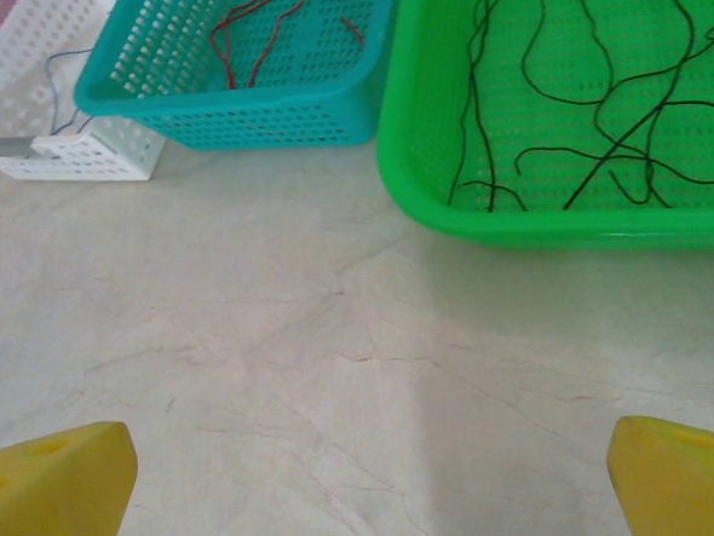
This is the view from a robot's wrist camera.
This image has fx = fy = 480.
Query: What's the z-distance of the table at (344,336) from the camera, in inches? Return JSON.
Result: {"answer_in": 13.6}
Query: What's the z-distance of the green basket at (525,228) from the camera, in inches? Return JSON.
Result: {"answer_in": 9.2}
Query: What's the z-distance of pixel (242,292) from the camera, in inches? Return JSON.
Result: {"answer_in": 15.2}
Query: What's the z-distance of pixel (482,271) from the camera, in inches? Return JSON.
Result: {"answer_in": 13.1}
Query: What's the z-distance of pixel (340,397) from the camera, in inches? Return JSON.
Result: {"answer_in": 12.9}
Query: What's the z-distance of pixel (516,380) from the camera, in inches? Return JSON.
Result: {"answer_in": 11.8}
